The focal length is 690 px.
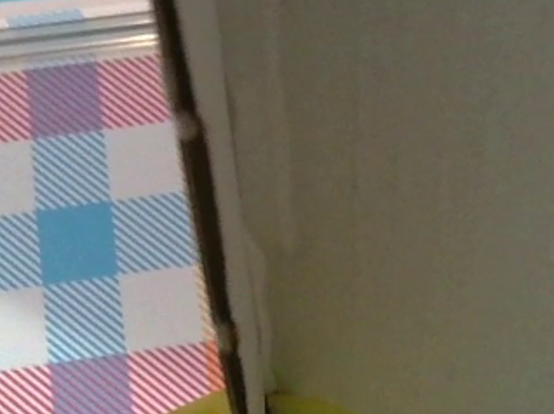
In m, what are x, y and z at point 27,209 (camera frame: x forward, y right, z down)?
(0.788, -0.292, 0.003)

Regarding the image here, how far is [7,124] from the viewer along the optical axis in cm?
80.1

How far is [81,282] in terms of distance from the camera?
78.0 cm

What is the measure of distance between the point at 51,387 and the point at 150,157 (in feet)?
0.925

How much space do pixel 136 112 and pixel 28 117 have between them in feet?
0.424

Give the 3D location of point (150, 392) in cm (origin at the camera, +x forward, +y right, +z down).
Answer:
(76.8, -14.1, 20.6)

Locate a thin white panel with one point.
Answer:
(521, 65)

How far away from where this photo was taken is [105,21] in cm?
80.2

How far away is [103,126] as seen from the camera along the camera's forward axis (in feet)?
2.654

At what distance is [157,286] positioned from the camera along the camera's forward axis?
30.93 inches

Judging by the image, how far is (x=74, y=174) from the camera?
31.42 inches

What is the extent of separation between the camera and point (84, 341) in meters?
0.771

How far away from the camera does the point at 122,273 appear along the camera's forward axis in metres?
0.785
